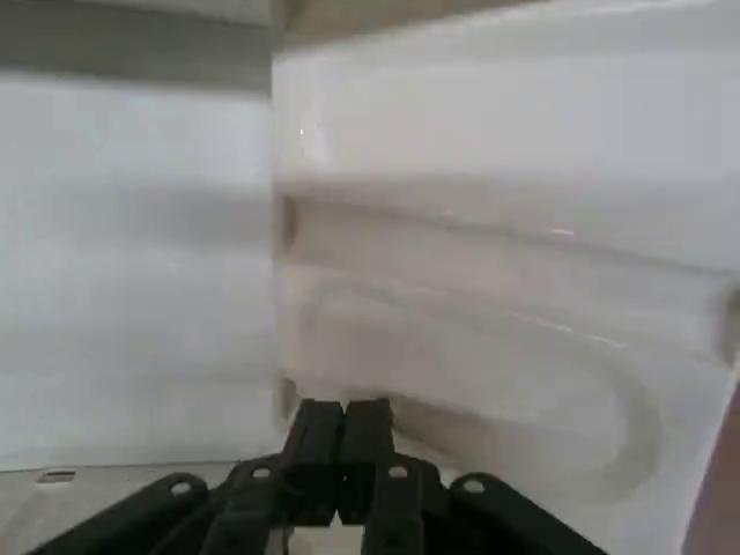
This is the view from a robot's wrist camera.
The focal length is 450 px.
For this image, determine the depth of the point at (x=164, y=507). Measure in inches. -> Estimated at 3.4 inches.
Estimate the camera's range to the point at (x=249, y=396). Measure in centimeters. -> Depth: 25.3 centimeters.
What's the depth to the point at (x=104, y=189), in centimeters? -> That's 21.0 centimeters.
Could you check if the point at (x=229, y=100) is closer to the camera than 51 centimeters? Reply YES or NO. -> YES.
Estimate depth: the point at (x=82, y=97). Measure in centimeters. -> Estimated at 19.9 centimeters.
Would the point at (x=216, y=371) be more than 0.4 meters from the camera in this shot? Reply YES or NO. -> NO.
